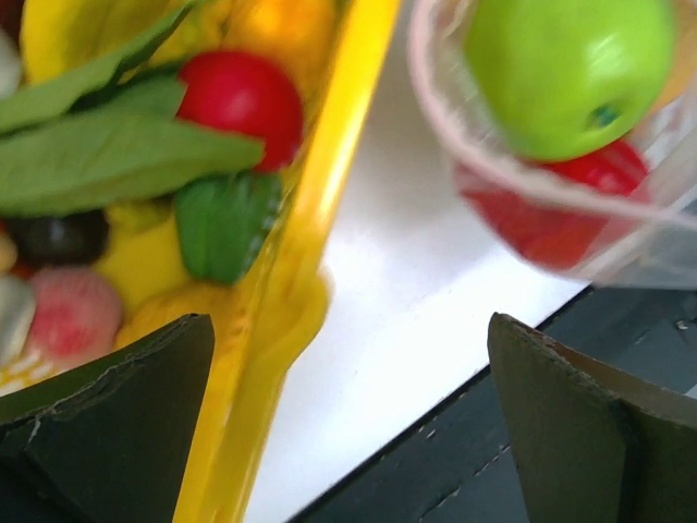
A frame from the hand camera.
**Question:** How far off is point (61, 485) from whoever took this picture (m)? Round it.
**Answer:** Roughly 0.07 m

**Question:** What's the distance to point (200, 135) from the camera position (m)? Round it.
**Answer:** Roughly 0.25 m

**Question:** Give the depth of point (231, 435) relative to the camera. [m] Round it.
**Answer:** Roughly 0.15 m

